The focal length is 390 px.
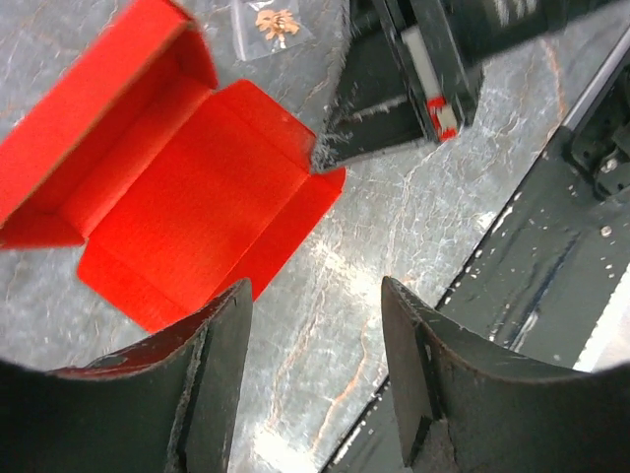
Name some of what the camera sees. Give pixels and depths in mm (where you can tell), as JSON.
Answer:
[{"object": "small clear packet", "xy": [273, 19]}, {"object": "paper box", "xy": [176, 218], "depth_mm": 238}]

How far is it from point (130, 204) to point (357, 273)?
0.152 meters

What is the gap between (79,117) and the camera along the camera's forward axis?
0.161 metres

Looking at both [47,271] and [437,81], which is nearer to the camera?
[437,81]

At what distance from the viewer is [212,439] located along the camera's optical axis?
0.306 ft

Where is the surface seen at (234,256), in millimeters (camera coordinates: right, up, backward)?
(-54, -12, -241)

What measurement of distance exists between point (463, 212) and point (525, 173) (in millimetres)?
67

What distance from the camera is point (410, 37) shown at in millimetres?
157

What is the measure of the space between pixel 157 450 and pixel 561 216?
0.331m

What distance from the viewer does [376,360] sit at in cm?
26.1

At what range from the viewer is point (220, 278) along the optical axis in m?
0.239

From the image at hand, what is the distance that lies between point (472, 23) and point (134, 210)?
20.5 cm

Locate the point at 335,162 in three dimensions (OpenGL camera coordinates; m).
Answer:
(0.008, 0.044, -0.229)

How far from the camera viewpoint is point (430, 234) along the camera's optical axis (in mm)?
282

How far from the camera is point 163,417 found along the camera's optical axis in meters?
0.065

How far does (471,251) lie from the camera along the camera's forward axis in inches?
11.33

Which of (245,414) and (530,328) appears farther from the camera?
(530,328)

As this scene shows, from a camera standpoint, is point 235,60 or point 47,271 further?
point 235,60
